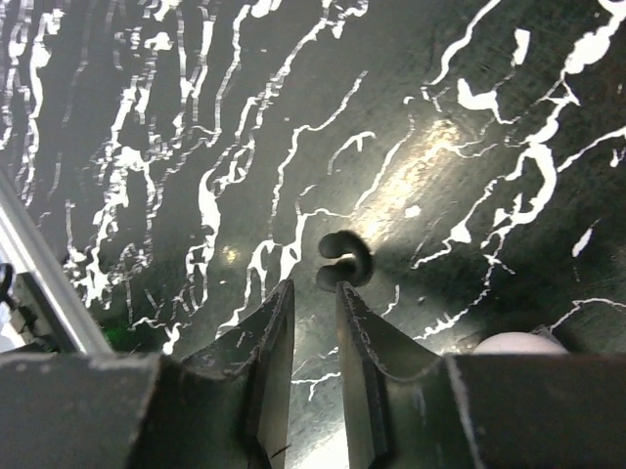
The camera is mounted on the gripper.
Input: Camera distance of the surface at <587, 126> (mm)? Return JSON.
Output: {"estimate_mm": 122}
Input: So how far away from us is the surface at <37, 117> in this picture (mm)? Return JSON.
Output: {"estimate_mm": 324}
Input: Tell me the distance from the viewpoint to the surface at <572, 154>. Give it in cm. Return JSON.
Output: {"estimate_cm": 12.5}
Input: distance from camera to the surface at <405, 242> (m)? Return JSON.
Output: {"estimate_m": 0.162}
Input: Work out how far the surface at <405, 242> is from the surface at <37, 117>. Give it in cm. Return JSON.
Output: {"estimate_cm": 33.7}
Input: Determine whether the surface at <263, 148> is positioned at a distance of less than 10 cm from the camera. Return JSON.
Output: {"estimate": false}
